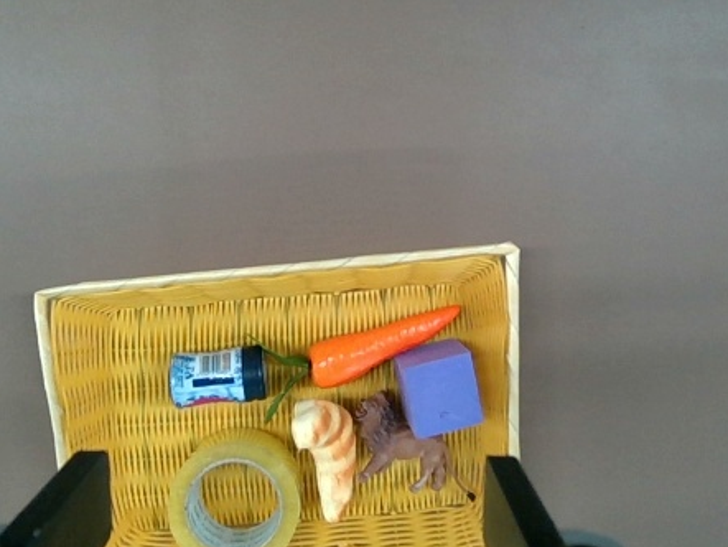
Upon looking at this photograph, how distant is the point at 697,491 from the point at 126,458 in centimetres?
54.3

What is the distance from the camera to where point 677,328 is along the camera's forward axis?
60.5 cm

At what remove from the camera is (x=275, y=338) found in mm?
576

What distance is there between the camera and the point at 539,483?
0.619 meters

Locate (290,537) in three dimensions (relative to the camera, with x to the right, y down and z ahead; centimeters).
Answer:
(-6.3, 22.4, 55.1)

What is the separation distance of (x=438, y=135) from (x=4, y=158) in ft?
1.242

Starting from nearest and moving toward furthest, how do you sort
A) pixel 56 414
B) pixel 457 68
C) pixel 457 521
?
pixel 56 414
pixel 457 68
pixel 457 521

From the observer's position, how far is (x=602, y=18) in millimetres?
554

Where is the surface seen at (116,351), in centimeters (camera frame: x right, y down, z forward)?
(-22.1, 7.0, 56.6)

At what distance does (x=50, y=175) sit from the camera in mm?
539

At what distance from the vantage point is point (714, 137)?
0.579 m

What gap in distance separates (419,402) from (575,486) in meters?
0.202

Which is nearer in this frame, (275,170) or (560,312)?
(275,170)

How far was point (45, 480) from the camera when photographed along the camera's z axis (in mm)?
584

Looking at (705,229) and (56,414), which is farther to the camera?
(705,229)

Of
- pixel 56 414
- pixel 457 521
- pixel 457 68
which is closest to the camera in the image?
pixel 56 414

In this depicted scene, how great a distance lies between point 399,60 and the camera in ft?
1.793

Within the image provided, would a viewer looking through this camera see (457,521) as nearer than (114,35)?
No

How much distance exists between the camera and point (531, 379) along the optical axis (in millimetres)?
602

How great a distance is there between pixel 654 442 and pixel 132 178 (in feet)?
1.777

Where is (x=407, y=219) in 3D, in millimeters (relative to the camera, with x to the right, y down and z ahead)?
(38, -48, 570)

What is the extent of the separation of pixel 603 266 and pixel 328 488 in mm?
317

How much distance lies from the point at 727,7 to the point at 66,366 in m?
0.652
